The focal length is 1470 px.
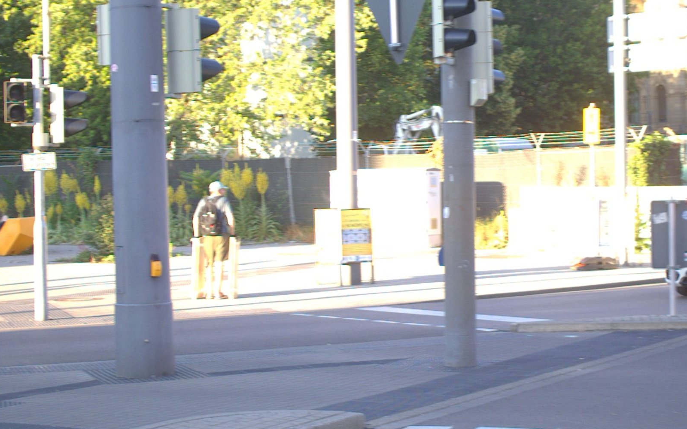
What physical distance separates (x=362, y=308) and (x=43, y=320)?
4.43 m

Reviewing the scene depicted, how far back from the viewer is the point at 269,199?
39.9 m

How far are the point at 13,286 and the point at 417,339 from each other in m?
13.8

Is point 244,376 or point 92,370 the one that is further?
point 92,370

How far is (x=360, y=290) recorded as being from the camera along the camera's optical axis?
2369 centimetres

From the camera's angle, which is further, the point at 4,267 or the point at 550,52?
the point at 550,52

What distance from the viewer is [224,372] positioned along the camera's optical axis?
13148mm

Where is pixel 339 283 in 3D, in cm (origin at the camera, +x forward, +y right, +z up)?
(2529, -6, -117)

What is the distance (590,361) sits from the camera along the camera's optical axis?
13.1 m

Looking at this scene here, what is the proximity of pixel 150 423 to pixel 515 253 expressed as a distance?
22.6 meters

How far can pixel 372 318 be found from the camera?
19.1 metres

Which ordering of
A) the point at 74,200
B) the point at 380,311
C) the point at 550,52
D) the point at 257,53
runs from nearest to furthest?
1. the point at 380,311
2. the point at 74,200
3. the point at 257,53
4. the point at 550,52

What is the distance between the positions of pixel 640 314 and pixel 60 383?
8323 mm

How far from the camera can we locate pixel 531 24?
7189cm

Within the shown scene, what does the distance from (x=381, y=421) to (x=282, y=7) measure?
43053mm

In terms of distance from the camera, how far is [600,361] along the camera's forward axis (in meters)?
13.1

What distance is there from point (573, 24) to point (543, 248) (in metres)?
41.6

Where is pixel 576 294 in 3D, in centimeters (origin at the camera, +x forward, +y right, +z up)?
(2269, 360, -123)

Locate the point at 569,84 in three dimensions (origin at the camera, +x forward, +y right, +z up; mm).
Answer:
(72090, 11066, 6331)

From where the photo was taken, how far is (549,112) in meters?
73.9

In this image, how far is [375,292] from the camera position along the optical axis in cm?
2319

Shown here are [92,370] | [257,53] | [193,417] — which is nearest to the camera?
[193,417]

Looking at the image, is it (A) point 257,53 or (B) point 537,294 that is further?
(A) point 257,53
